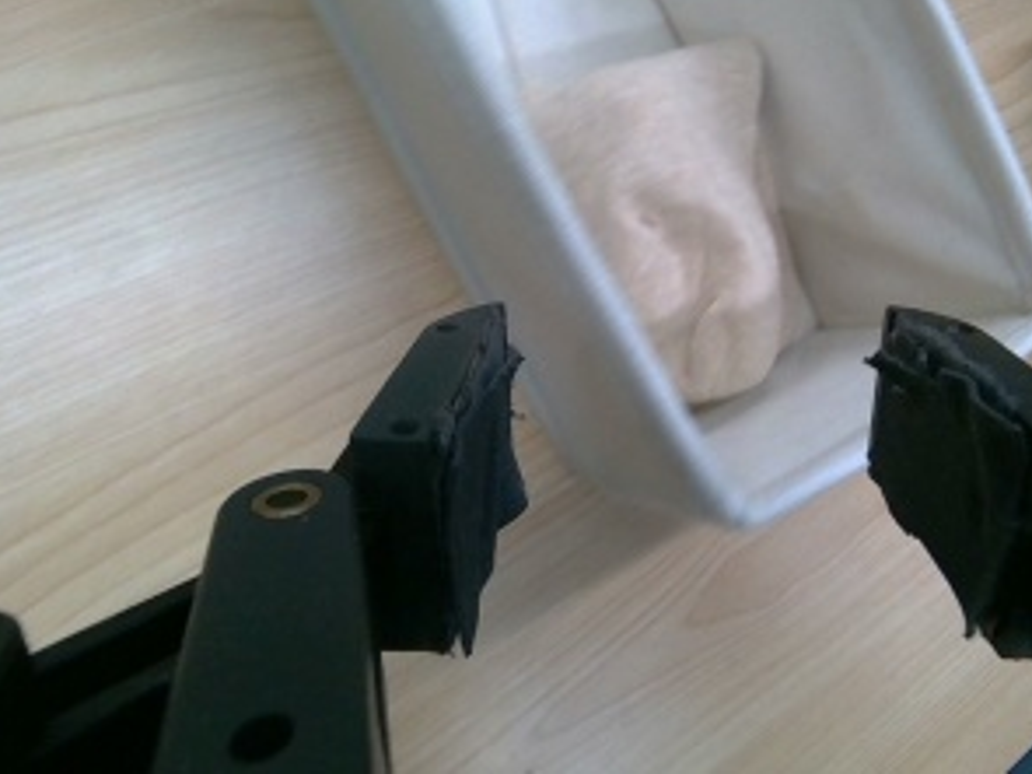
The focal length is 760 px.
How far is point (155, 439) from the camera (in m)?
0.197
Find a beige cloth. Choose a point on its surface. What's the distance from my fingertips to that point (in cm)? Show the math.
Where the fingertips would meet: pixel (687, 367), depth ≈ 11.2 cm
Beige cloth: pixel (648, 131), depth ≈ 19.7 cm
Ahead = object depth − fingertip depth = 19.7 − 11.2 = 8.5 cm
Right of the fingertips ≈ -0.2 cm
Down from the fingertips ≈ -6.0 cm
Total distance = √(ahead² + right² + down²) = √(8.5² + (-0.2)² + (-6.0)²) = 10.4 cm
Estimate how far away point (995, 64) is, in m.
0.311
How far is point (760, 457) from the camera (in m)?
0.160
